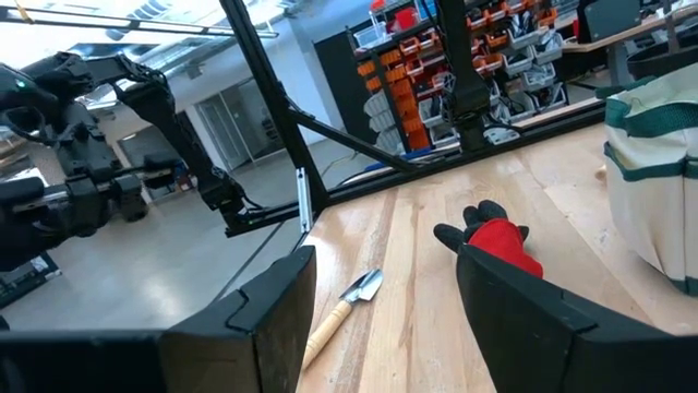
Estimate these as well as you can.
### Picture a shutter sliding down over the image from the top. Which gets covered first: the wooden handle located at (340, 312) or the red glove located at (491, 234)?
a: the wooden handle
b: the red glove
b: the red glove

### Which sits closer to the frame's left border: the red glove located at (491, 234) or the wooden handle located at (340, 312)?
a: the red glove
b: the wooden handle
b: the wooden handle

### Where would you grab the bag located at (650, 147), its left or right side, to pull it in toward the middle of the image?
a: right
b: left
b: left

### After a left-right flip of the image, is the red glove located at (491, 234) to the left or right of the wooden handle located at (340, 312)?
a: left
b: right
a: left

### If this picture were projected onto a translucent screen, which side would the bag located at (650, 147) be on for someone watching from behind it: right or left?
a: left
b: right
a: left

